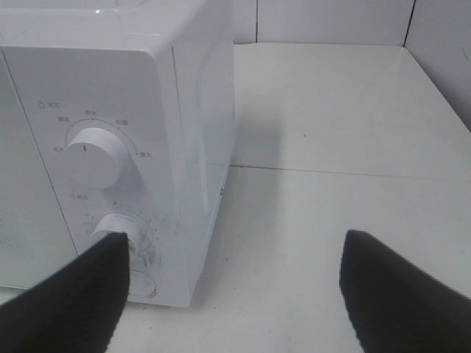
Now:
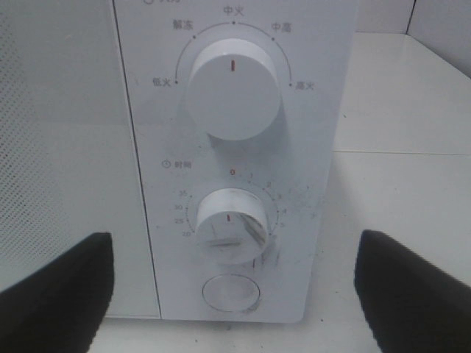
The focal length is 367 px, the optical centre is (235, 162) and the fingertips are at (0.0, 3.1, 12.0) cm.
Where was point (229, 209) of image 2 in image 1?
[108, 228]
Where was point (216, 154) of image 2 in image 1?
[101, 192]
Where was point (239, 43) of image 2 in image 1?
[95, 131]
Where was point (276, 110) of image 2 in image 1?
[118, 173]
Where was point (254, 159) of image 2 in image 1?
[126, 196]
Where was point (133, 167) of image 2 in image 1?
[53, 196]
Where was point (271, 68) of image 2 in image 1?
[111, 148]
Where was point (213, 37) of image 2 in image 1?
[82, 126]
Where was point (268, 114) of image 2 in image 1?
[113, 175]
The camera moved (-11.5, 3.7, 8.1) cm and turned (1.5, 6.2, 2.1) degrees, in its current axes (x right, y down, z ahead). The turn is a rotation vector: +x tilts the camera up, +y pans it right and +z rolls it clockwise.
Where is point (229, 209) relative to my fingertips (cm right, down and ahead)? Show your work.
Match in image 1: (108, 228)
Lens distortion: small
Without the rotation = (108, 228) rotated by (-1.5, -6.2, -2.1) degrees = (64, 247)
Parallax in x = 64 - 229 = -165 px
Pixels from centre = 64 - 235 = -171 px
Depth = (focal length * move right - pixels from centre * move ahead) / parallax = (367 * (-11.5) - (-171) * 8.1) / (-165) = (-4220.5 - (-1385.1)) / (-165) = -2835.4 / (-165) = 17.2 cm
Right of the camera = (x - centre x) * depth / focal length = (229 - 235) * 17.2 / 367 = -0.3 cm
Down from the camera = (y - centre y) * depth / focal length = (209 - 162) * 17.2 / 367 = 2.2 cm
From the fingertips = (right, down, depth) - fingertips = (-0.3, 2.2, 17.2) - (0.0, 3.1, 12.0) = (-0.3, -0.9, 5.2) cm
Would the fingertips close on that exact spot? no
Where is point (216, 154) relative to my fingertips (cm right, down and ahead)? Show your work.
Match in image 1: (101, 192)
Lens distortion: small
Without the rotation = (101, 192) rotated by (-1.5, -6.2, -2.1) degrees = (55, 209)
Parallax in x = 55 - 216 = -161 px
Pixels from centre = 55 - 235 = -180 px
Depth = (focal length * move right - pixels from centre * move ahead) / parallax = (367 * (-11.5) - (-180) * 8.1) / (-161) = (-4220.5 - (-1458)) / (-161) = -2762.5 / (-161) = 17.2 cm
Right of the camera = (x - centre x) * depth / focal length = (216 - 235) * 17.2 / 367 = -0.9 cm
Down from the camera = (y - centre y) * depth / focal length = (154 - 162) * 17.2 / 367 = -0.4 cm
From the fingertips = (right, down, depth) - fingertips = (-0.9, -0.4, 17.2) - (0.0, 3.1, 12.0) = (-0.9, -3.5, 5.2) cm
Would the fingertips close on that exact spot? no
